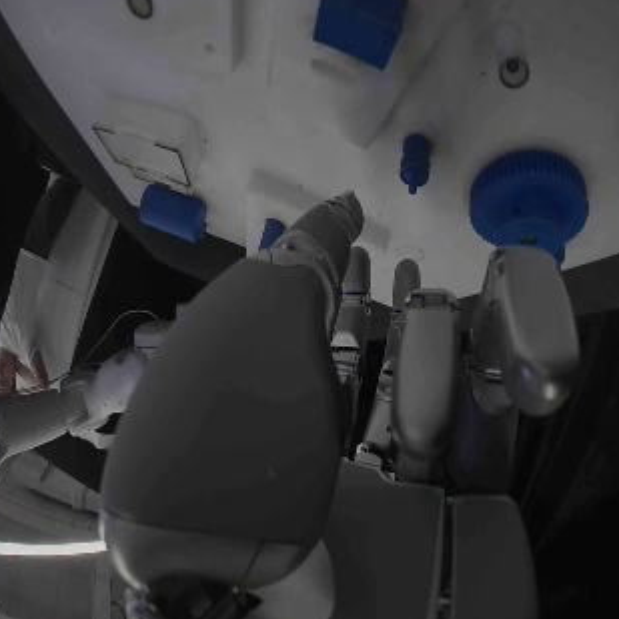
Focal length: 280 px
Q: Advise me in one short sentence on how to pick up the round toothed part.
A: Grip it evenly on opposite sides of its rim and lift it straight up without scraping the teeth.
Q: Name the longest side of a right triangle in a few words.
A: The hypotenuse
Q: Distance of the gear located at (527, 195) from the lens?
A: 9.0 cm.
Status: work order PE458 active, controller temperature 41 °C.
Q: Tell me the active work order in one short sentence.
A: The active work order is PE458.
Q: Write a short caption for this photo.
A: Robot hand above blue parts
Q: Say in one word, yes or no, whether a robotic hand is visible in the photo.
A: Yes
